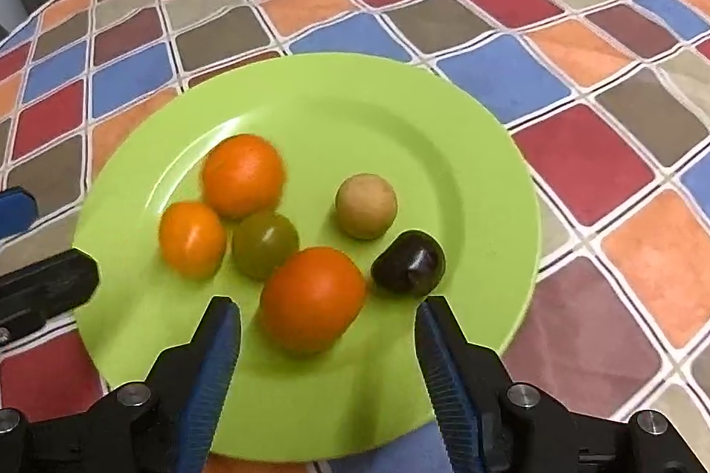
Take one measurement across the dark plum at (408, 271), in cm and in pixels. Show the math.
Physical span ≈ 2.8 cm
Edge pixels: (386, 294), (436, 242)
Apparent span = √((436 − 386)² + (294 − 242)²) = 72 px
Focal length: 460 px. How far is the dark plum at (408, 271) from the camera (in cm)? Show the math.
Distance from the camera = focal length × physical span ÷ apparent span = 460 × 2.8 ÷ 72 = 17.9 cm
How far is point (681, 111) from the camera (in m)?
0.235
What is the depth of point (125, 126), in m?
0.287
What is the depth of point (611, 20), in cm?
30.5
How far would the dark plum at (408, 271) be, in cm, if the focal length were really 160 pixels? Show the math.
Distance from the camera = focal length × physical span ÷ apparent span = 160 × 2.8 ÷ 72 = 6.2 cm
